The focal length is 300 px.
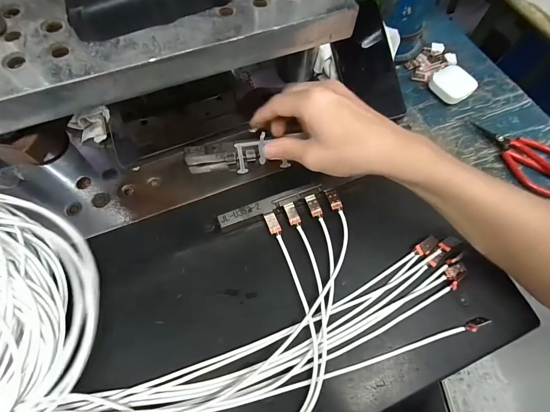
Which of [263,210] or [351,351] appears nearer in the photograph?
[351,351]

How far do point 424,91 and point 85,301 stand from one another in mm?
473

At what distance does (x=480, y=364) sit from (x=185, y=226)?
1060 mm

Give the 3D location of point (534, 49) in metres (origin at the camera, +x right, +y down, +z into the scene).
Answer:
(0.907, -0.547, 1.031)

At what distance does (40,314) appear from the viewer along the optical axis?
24.4 cm

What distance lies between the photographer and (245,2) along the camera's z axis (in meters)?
0.21

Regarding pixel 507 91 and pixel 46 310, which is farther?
pixel 507 91

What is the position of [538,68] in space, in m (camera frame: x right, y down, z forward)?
(0.919, -0.481, 1.029)

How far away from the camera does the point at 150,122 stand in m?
0.34

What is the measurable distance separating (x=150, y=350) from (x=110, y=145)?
0.24 metres

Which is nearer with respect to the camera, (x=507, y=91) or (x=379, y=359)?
(x=379, y=359)

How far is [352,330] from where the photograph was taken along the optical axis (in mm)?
276

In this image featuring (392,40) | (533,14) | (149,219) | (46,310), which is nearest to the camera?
(46,310)

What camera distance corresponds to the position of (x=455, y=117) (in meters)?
0.39

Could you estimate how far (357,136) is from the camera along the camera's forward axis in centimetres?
24.5

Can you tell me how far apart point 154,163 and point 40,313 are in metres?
0.18

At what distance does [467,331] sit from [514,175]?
0.20m

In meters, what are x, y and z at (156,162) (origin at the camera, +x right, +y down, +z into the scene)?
(-0.142, -0.052, 0.354)

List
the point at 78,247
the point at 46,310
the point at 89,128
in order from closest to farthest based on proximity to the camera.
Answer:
the point at 46,310 → the point at 78,247 → the point at 89,128

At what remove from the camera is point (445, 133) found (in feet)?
1.24

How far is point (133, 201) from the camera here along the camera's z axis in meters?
0.34

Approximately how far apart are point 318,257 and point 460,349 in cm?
15.4

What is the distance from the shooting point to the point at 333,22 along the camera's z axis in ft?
0.69
